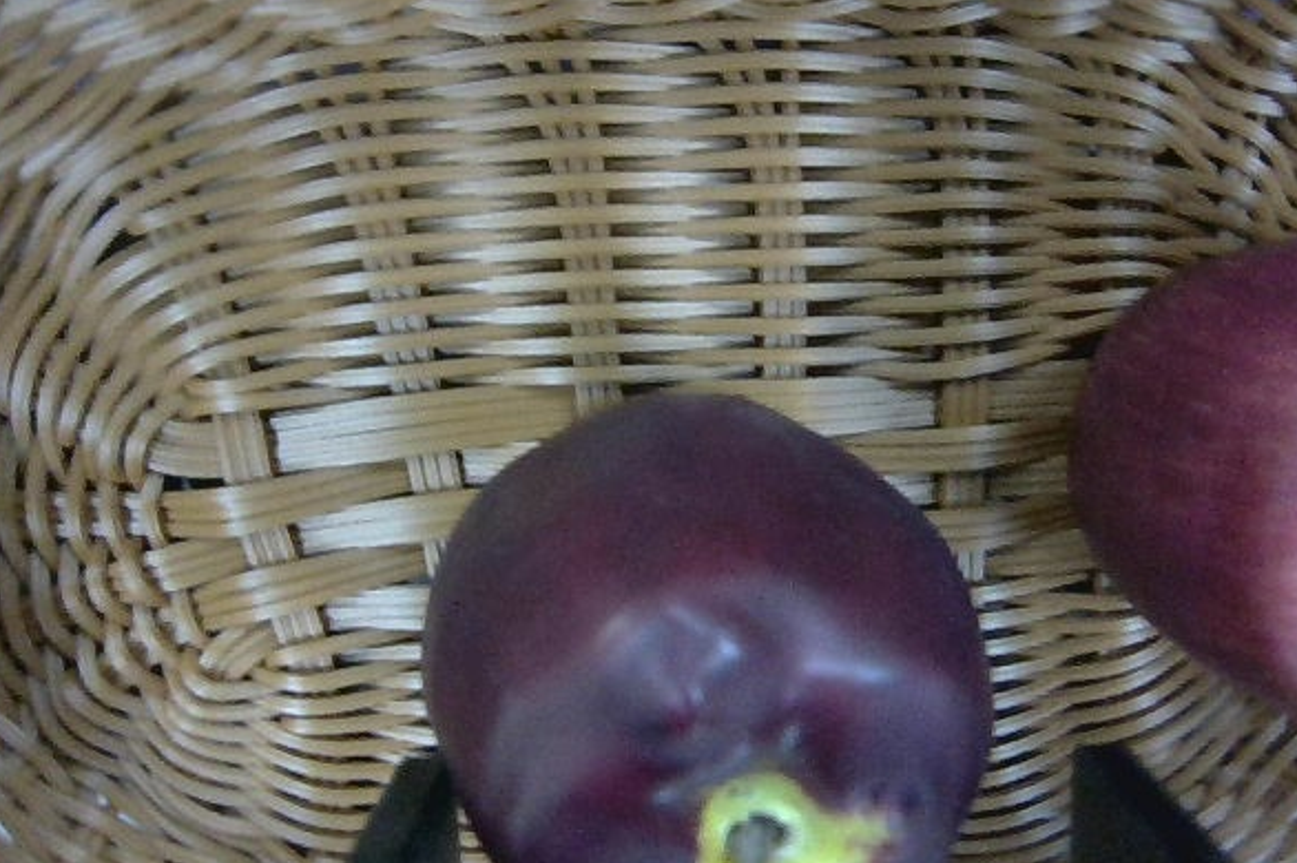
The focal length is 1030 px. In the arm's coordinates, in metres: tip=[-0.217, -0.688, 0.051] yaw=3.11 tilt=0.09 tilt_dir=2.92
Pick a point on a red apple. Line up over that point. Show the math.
Red apple: at (1253, 474)
Going straight down, the gripper lands at: (726, 679)
Error right in the image ≈ 0.066 m
Error up in the image ≈ 0.048 m
Image right, in the arm's axes = (cos(yaw), sin(yaw)) = (cos(3.11), sin(3.11)) = (-1.000, 0.032)
Image up, in the arm's axes = (-sin(yaw), cos(yaw)) = (-0.032, -1.000)
Move = error right × image right + error up × image up = 0.066 × (-1.000, 0.032) + 0.048 × (-0.032, -1.000) = (-0.068, -0.046) m
New position = tip + move = (-0.217, -0.688) + (-0.068, -0.046) = (-0.285, -0.734) m
Distance to move = √((-0.068)² + (-0.046)²) = 0.082 m
Lined up before moving (within 0.02 m)? 0.082 ≥ 0.02, so no
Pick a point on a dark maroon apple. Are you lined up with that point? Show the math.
Dark maroon apple: at (713, 651)
Going straight down, the gripper lands at: (726, 679)
Error right in the image ≈ -0.011 m
Error up in the image ≈ 0.037 m
Image right, in the arm's axes = (cos(yaw), sin(yaw)) = (cos(3.11), sin(3.11)) = (-1.000, 0.032)
Image up, in the arm's axes = (-sin(yaw), cos(yaw)) = (-0.032, -1.000)
Move = error right × image right + error up × image up = -0.011 × (-1.000, 0.032) + 0.037 × (-0.032, -1.000) = (0.010, -0.037) m
New position = tip + move = (-0.217, -0.688) + (0.010, -0.037) = (-0.207, -0.725) m
Distance to move = √(0.010² + (-0.037)²) = 0.038 m
Lined up (within 0.02 m)? 0.038 ≥ 0.02, so no
